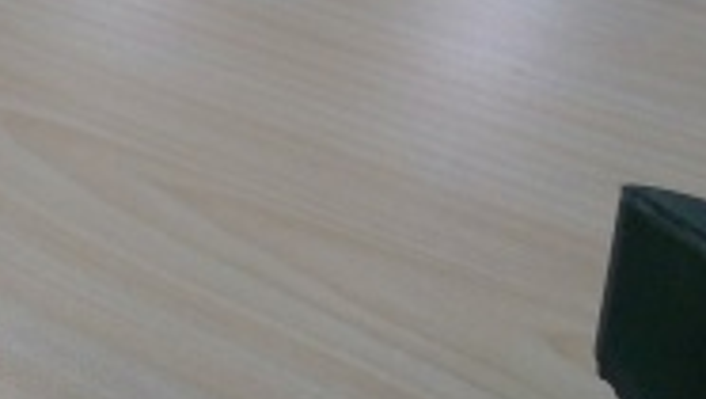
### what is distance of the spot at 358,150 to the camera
Estimated at 0.228 metres.

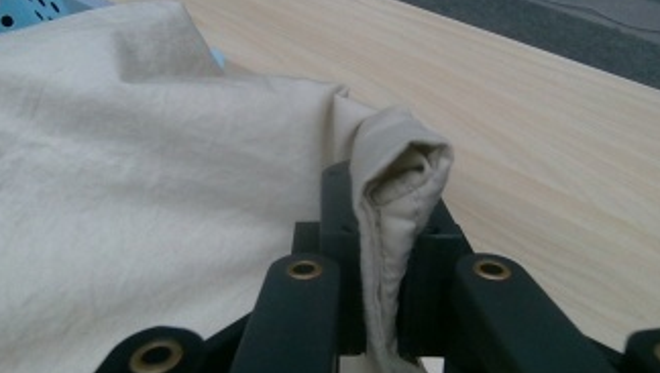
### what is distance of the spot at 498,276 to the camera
Estimated at 0.070 metres.

